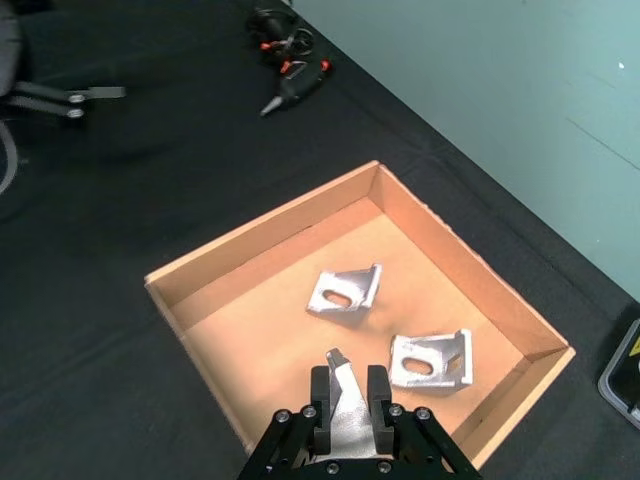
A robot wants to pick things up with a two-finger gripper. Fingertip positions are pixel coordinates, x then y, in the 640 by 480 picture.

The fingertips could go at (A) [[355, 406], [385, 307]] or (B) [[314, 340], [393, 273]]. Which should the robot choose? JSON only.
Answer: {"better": "B", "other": "slips"}

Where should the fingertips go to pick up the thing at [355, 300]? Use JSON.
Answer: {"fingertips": [[332, 346], [363, 256]]}

